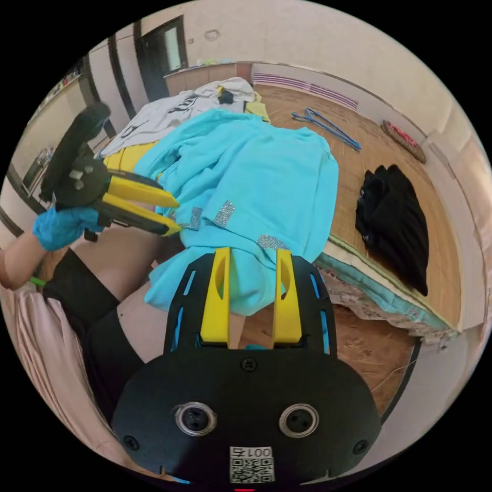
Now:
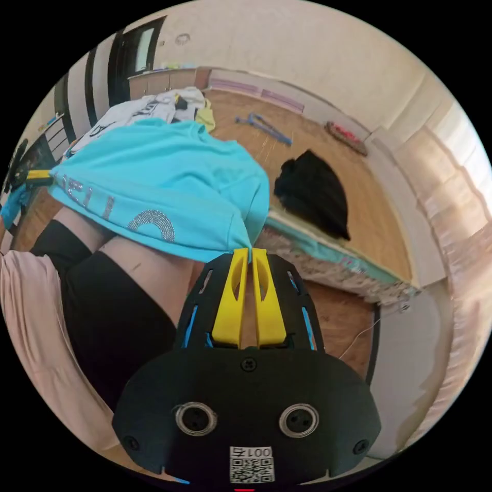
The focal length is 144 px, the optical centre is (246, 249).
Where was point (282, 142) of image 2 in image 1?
[350, 145]
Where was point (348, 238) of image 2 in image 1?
[426, 293]
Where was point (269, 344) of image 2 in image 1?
on the gripper
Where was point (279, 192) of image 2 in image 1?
[362, 227]
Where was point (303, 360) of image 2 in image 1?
on the gripper
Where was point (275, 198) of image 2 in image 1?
[357, 234]
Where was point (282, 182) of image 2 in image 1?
[370, 215]
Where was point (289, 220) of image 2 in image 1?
[370, 269]
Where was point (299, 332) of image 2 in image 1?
on the gripper
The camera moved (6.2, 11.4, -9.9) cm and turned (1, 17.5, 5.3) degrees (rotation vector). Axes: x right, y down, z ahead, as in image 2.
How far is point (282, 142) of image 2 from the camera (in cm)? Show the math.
Match in image 1: (350, 145)
Lens distortion: too large to triangulate
Estimated depth ≈ 67.2 cm
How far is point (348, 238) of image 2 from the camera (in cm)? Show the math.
Match in image 1: (426, 293)
Lens distortion: too large to triangulate
Estimated depth ≈ 40.3 cm
